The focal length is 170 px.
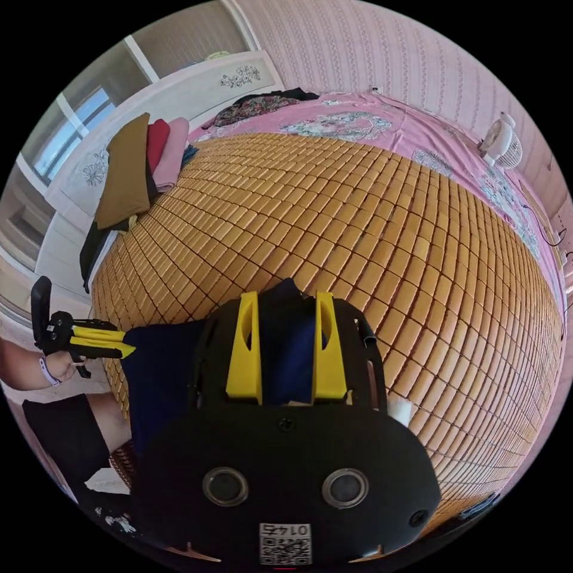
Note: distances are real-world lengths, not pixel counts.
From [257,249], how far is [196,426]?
0.214 meters

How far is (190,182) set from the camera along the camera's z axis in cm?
34.8

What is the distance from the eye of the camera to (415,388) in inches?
4.97

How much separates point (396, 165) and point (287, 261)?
11.80 inches

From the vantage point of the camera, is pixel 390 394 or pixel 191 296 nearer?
pixel 390 394

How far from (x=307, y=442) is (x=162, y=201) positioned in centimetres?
57.3

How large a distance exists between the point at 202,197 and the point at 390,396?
1.502 feet

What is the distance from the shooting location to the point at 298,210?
0.765ft

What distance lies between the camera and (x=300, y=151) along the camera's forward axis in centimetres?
30.0

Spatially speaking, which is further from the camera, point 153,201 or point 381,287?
point 153,201

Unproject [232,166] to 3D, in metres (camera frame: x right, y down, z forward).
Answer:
(-0.135, -0.309, 0.329)

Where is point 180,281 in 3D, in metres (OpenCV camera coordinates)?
(-0.173, -0.018, 0.237)

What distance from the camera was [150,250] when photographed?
11.30 inches

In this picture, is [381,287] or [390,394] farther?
[381,287]

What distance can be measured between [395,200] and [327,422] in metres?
0.289

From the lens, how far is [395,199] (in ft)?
0.668

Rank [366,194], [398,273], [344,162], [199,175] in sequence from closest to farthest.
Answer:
[398,273]
[366,194]
[344,162]
[199,175]

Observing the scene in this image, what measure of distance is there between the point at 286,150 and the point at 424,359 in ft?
1.546

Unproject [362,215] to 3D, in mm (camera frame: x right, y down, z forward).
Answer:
(104, -107, 207)

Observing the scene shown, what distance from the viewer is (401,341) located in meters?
0.147

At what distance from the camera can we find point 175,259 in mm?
257

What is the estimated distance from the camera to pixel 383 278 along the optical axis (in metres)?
0.173

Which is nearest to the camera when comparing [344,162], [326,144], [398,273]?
[398,273]
